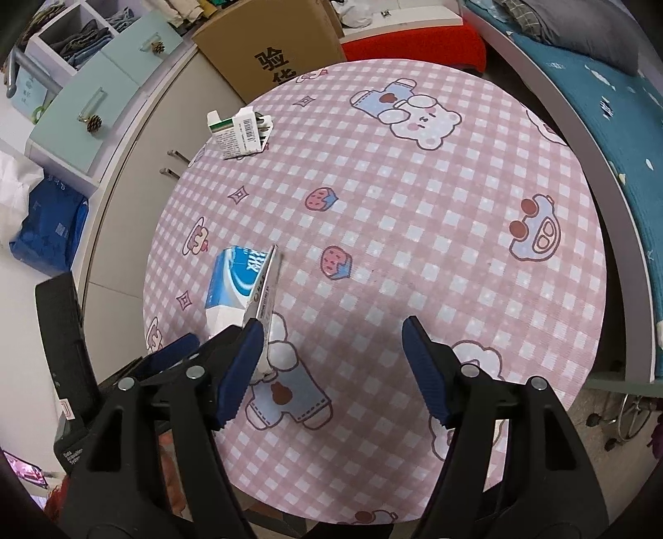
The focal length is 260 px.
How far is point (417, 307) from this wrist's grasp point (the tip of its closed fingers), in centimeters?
7.8

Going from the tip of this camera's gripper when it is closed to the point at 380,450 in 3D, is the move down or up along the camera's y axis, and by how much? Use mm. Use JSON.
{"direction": "down", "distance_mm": 111}

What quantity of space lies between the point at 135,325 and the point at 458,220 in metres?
0.653

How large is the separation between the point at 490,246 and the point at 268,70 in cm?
101.4

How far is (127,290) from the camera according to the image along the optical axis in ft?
1.473

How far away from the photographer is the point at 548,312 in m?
0.138

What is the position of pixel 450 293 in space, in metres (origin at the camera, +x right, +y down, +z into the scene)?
(0.086, 0.028, 0.173)

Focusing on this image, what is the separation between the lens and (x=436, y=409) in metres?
0.068

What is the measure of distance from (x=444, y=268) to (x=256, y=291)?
0.149 m

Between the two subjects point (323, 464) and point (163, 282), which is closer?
point (323, 464)

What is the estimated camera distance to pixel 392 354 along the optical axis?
0.174 metres

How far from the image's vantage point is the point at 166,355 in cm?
18.4

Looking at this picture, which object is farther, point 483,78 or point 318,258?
point 483,78

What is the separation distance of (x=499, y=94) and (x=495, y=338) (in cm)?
26.1

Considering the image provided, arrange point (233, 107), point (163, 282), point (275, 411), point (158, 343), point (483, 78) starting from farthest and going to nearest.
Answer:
point (483, 78) > point (233, 107) > point (163, 282) > point (158, 343) > point (275, 411)

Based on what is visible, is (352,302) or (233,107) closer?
(352,302)

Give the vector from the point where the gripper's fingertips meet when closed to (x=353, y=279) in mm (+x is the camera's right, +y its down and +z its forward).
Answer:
(15, -17, 74)

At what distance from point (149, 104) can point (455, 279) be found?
0.861m

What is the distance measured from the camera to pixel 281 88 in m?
0.339

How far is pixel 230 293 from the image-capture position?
20.7cm

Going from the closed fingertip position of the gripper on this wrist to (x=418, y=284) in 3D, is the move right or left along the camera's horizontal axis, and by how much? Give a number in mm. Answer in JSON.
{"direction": "right", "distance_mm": 62}

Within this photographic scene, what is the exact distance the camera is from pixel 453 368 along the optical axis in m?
0.077

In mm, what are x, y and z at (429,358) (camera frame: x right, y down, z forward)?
(35, 38, 84)

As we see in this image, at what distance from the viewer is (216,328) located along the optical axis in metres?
0.198

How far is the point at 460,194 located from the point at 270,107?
29.8 centimetres

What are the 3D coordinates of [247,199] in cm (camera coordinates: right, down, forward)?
(-9.8, -6.4, 27.7)

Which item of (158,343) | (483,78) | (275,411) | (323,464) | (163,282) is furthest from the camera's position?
(483,78)
